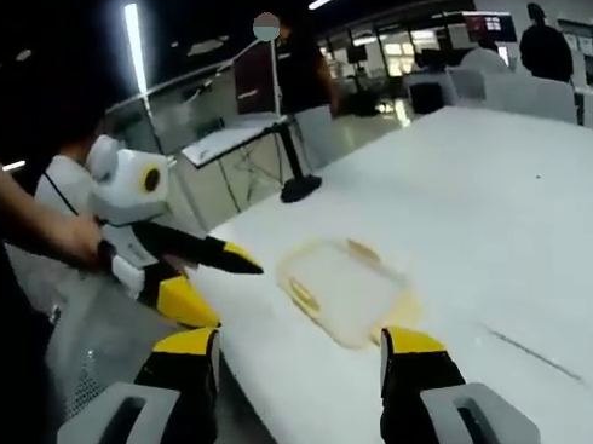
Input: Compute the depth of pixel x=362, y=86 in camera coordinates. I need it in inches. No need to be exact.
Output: 163 inches.
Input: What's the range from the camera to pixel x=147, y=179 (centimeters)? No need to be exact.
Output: 20 centimeters.
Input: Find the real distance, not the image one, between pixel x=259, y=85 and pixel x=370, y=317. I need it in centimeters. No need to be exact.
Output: 64 centimeters.
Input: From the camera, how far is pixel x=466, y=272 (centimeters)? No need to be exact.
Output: 25 centimeters.
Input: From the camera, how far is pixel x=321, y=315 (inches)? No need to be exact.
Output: 11 inches.
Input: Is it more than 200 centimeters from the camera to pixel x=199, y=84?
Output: Yes.
